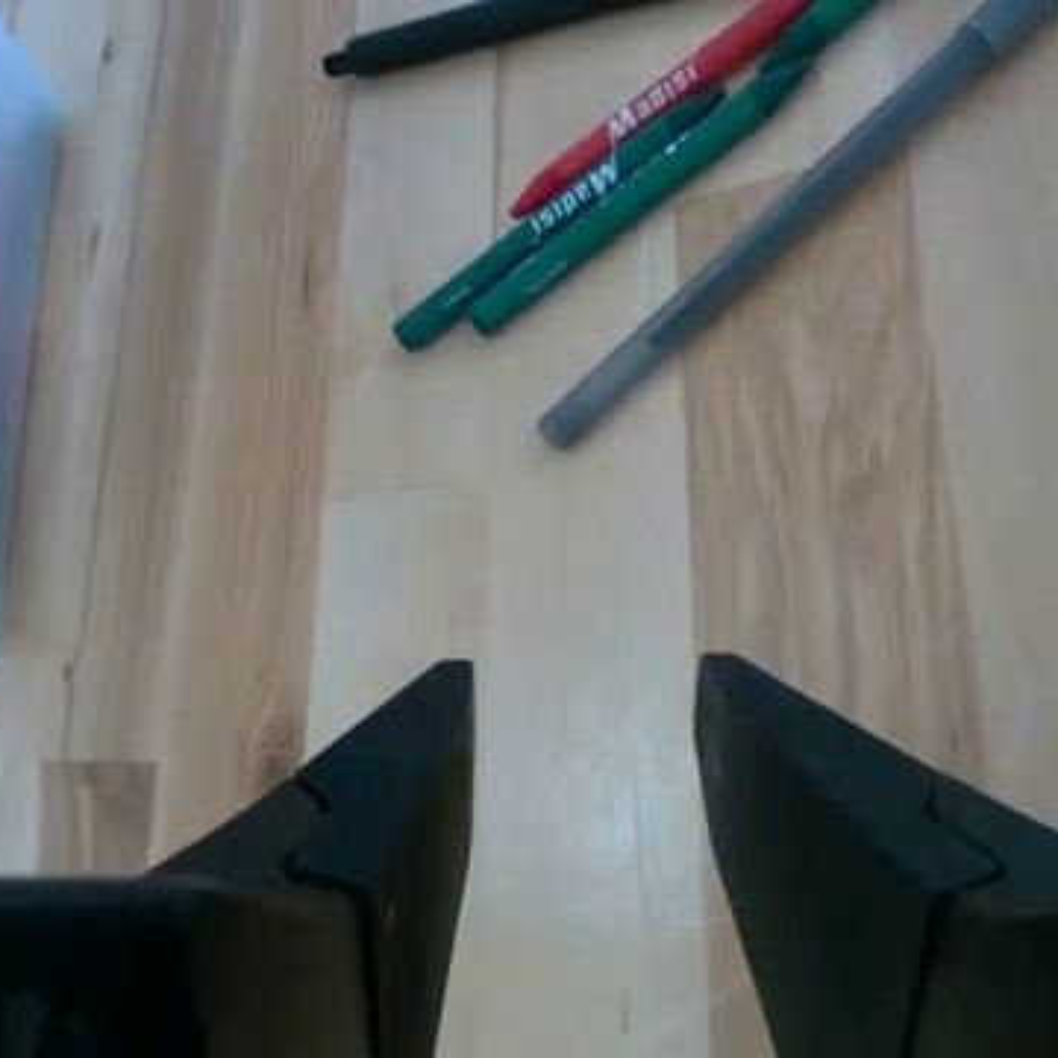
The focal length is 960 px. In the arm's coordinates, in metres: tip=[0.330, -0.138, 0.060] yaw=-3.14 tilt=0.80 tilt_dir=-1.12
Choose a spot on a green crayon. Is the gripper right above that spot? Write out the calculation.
Green crayon: at (586, 230)
Where the gripper would land: (720, 769)
Error right in the picture ≈ -0.017 m
Error up in the picture ≈ 0.113 m
Picture right, in the arm's axes = (cos(yaw), sin(yaw)) = (cos(-3.14), sin(-3.14)) = (-1.000, -0.002)
Picture up, in the arm's axes = (-sin(yaw), cos(yaw)) = (0.002, -1.000)
Move = error right × picture right + error up × picture up = -0.017 × (-1.000, -0.002) + 0.113 × (0.002, -1.000) = (0.017, -0.113) m
Target = tip + move = (0.330, -0.138) + (0.017, -0.113) = (0.347, -0.251) m
Distance to move = √(0.017² + (-0.113)²) = 0.114 m
Lined up (within 0.02 m)? 0.114 ≥ 0.02, so no
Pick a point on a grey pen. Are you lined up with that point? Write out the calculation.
Grey pen: at (806, 216)
Where the gripper would land: (720, 769)
Error right in the picture ≈ 0.027 m
Error up in the picture ≈ 0.103 m
Picture right, in the arm's axes = (cos(yaw), sin(yaw)) = (cos(-3.14), sin(-3.14)) = (-1.000, -0.002)
Picture up, in the arm's axes = (-sin(yaw), cos(yaw)) = (0.002, -1.000)
Move = error right × picture right + error up × picture up = 0.027 × (-1.000, -0.002) + 0.103 × (0.002, -1.000) = (-0.027, -0.103) m
Target = tip + move = (0.330, -0.138) + (-0.027, -0.103) = (0.303, -0.241) m
Distance to move = √((-0.027)² + (-0.103)²) = 0.106 m
Lined up (within 0.02 m)? 0.106 ≥ 0.02, so no
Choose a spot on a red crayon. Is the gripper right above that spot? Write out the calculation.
Red crayon: at (650, 107)
Where the gripper would land: (720, 769)
Error right in the picture ≈ -0.001 m
Error up in the picture ≈ 0.138 m
Picture right, in the arm's axes = (cos(yaw), sin(yaw)) = (cos(-3.14), sin(-3.14)) = (-1.000, -0.002)
Picture up, in the arm's axes = (-sin(yaw), cos(yaw)) = (0.002, -1.000)
Move = error right × picture right + error up × picture up = -0.001 × (-1.000, -0.002) + 0.138 × (0.002, -1.000) = (0.001, -0.138) m
Target = tip + move = (0.330, -0.138) + (0.001, -0.138) = (0.331, -0.276) m
Distance to move = √(0.001² + (-0.138)²) = 0.138 m
Lined up (within 0.02 m)? 0.138 ≥ 0.02, so no
